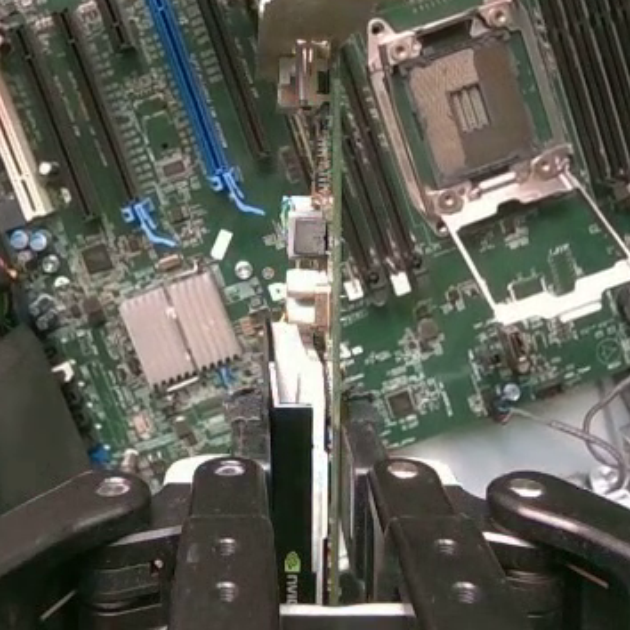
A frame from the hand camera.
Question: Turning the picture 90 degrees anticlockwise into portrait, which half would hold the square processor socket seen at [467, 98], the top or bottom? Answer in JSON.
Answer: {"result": "top"}

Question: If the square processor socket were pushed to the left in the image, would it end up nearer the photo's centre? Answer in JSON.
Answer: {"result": "yes"}

